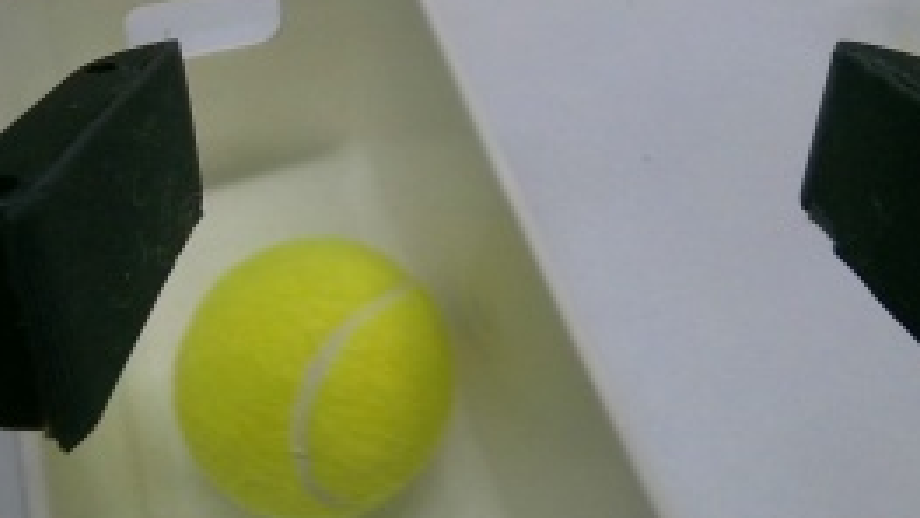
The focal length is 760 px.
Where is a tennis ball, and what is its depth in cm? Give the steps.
Pixel: (313, 355)
Edge pixels: (176, 381), (449, 381)
Size in pixels = 449 − 176 = 273 px
Physical size ≈ 6.2 cm
Depth = focal length × physical size ÷ size in pixels = 760 × 6.2 ÷ 273 = 17.3 cm
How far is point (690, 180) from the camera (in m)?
0.283
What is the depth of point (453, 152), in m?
0.180
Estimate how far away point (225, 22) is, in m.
0.293
